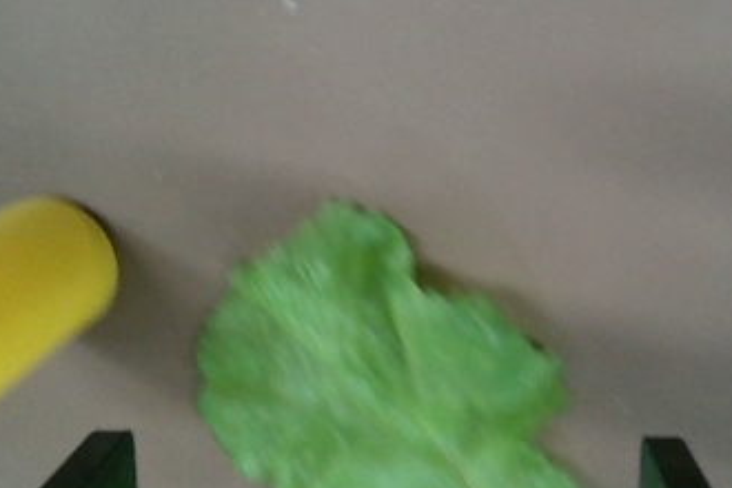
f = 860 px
the lettuce located at (384,400) forward offset from fingertips along the tool axis: 4.5 inches
the lettuce located at (384,400) sideways distance from gripper: 0.4 inches to the left
